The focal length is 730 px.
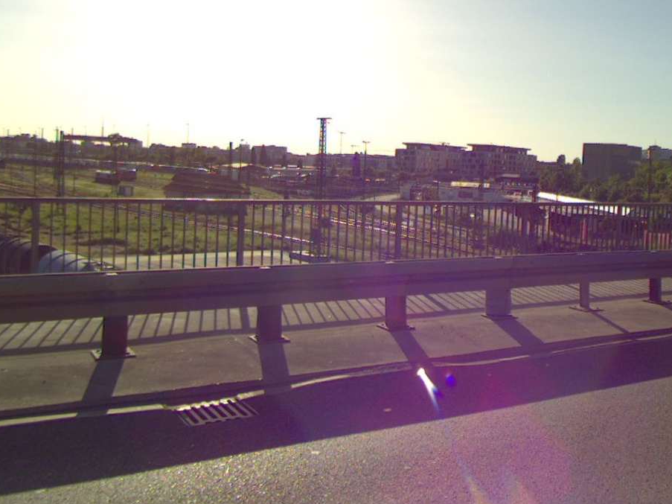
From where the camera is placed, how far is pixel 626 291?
932 cm

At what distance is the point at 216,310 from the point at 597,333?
3.84 meters

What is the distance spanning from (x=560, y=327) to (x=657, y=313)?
1.63 m

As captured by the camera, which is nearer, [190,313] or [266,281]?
[266,281]

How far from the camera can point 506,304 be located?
7.90m

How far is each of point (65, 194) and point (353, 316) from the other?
11.4 feet

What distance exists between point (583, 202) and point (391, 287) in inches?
265

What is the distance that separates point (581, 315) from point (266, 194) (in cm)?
403

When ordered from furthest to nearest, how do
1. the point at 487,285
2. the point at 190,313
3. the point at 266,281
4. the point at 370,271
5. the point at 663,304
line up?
the point at 663,304 → the point at 487,285 → the point at 190,313 → the point at 370,271 → the point at 266,281

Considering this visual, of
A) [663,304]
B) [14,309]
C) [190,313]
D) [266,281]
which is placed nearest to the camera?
[14,309]

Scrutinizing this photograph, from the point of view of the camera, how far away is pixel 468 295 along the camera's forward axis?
8591 millimetres

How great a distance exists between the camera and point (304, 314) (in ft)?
23.7

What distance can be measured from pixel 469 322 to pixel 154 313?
9.95ft

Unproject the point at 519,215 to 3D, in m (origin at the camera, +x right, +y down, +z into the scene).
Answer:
(2.89, -0.56, 11.44)

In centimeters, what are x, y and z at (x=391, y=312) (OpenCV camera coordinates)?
(53, 56, 713)

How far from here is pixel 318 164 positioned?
75.2 m

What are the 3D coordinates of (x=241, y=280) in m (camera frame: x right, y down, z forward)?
(-0.78, 0.22, 6.14)

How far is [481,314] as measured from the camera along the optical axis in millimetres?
7663

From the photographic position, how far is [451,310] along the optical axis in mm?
7793

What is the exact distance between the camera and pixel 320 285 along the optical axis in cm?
644

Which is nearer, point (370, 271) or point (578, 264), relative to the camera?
point (370, 271)

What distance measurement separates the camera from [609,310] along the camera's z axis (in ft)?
26.7

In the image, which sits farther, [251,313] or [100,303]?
[251,313]
